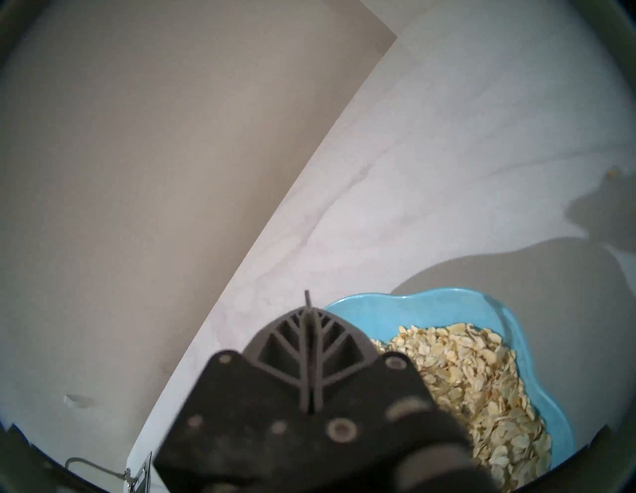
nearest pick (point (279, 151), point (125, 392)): point (279, 151)
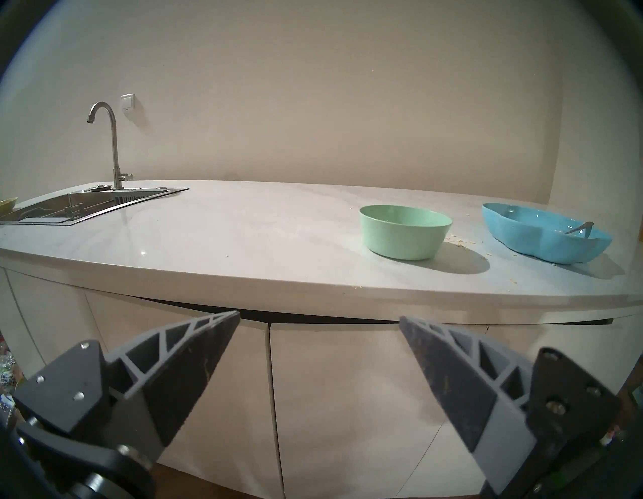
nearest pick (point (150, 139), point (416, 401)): point (416, 401)
